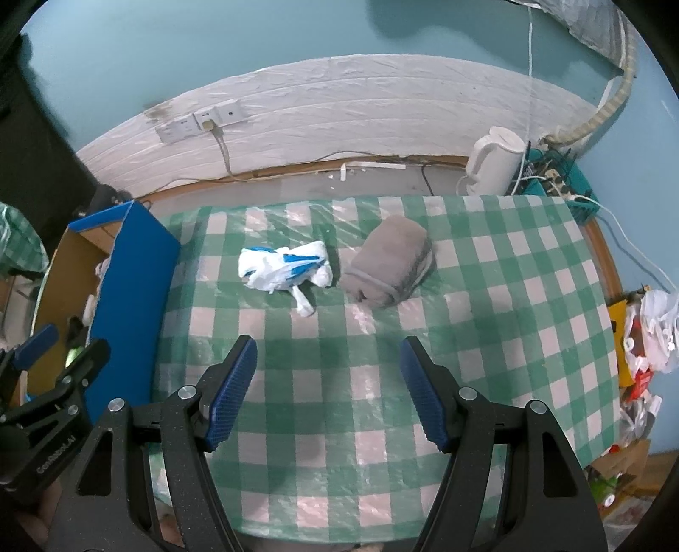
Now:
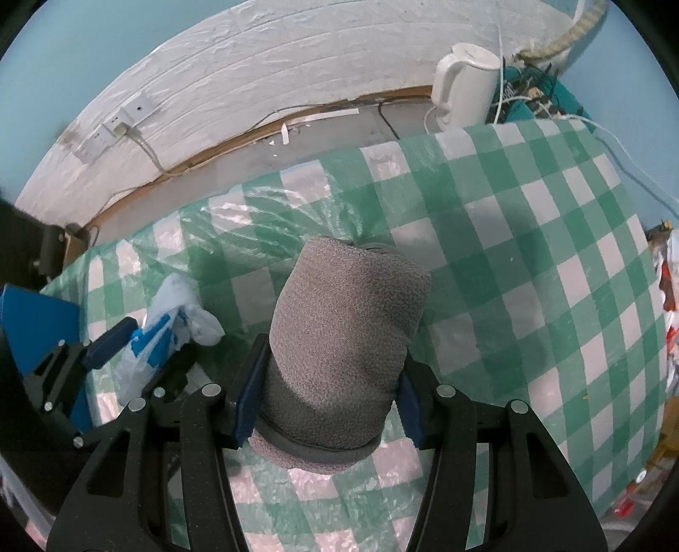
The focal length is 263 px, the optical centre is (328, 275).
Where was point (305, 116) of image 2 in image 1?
[362, 162]
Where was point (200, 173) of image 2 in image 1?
[264, 185]
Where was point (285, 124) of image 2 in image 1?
[345, 164]
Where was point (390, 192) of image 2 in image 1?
[434, 222]
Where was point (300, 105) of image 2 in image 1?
[361, 152]
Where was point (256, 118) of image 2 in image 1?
[323, 153]
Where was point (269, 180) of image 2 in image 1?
[371, 200]
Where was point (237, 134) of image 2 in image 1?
[303, 162]
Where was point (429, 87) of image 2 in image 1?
[465, 158]
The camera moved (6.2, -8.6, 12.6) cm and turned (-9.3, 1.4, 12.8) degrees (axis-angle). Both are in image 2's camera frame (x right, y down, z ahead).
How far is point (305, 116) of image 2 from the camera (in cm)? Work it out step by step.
Match in image 1: (362, 162)
Lens distortion: too large to triangulate
Depth by eye ≈ 66.4 cm
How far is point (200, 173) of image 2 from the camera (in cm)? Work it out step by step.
Match in image 1: (264, 185)
Lens distortion: too large to triangulate
Depth by eye ≈ 70.8 cm
